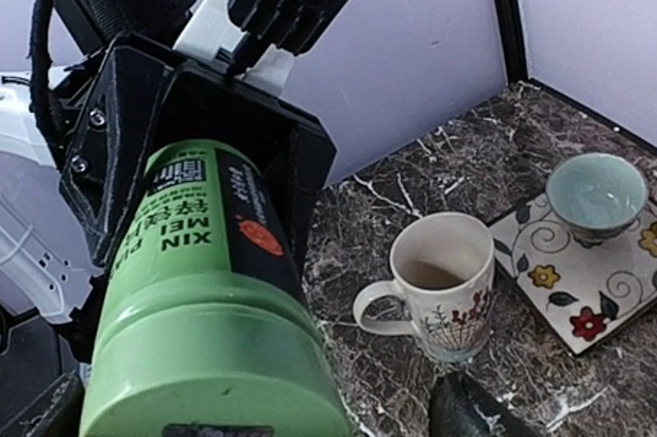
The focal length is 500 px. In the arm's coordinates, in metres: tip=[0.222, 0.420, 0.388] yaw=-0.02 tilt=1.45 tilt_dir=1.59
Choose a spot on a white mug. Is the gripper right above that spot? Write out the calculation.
White mug: pixel (443, 252)
Going straight down, the gripper lands at: (263, 403)
Gap right in the image ≈ 0.082 m
Gap up in the image ≈ 0.267 m
Image right, in the arm's axes = (cos(yaw), sin(yaw)) = (cos(-0.02), sin(-0.02)) = (1.000, -0.020)
Image up, in the arm's axes = (-sin(yaw), cos(yaw)) = (0.020, 1.000)
Move = gap right * image right + gap up * image up = 0.082 * (1.000, -0.020) + 0.267 * (0.020, 1.000) = (0.087, 0.265) m
New position = tip + move = (0.222, 0.420) + (0.087, 0.265) = (0.309, 0.685) m
Distance to move = sqrt(0.087^2 + 0.265^2) = 0.279 m
Lined up (within 0.02 m)? 0.279 >= 0.02, so no
